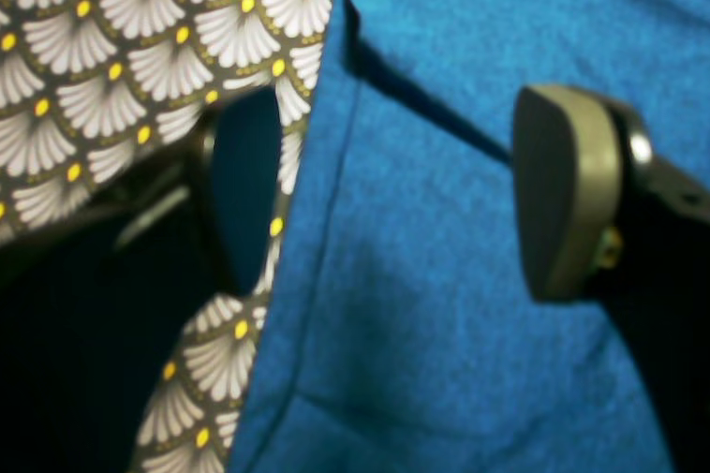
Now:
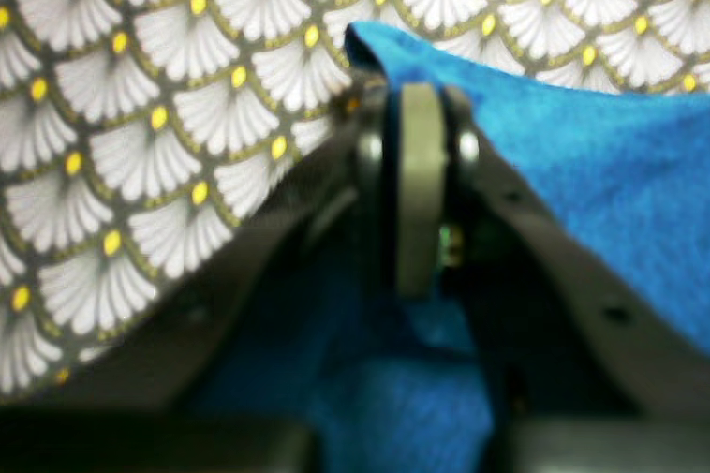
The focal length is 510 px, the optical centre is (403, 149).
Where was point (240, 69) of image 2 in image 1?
out of view
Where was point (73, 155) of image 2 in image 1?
[180, 27]
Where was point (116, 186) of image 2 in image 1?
[213, 54]
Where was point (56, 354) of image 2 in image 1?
hidden
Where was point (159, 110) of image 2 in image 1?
out of view
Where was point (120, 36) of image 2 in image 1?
out of view
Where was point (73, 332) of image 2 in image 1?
hidden
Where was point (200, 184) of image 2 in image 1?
[279, 58]
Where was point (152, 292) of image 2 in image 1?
hidden
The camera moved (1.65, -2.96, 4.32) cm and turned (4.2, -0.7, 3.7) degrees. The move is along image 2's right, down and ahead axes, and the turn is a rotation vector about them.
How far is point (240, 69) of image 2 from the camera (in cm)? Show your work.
Match in image 1: out of view, so can't triangulate
Depth by eye ≈ 17.3 cm
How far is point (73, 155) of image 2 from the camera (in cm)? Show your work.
Match in image 1: (180, 27)
Lens distortion: small
With the camera's turn undone = (180, 27) rotated by (-4.2, 0.7, -3.7) degrees = (184, 80)
Parallax in x = 184 − 73 = 111 px
Pixels from centre = 184 − 403 = -219 px
Depth = (focal length × move right − pixels from centre × move ahead) ÷ parallax = (510 × 1.65 − (-219) × 4.32) ÷ 111 = (841.5 − (-946.08)) ÷ 111 = 1787.58 ÷ 111 = 16.1 cm
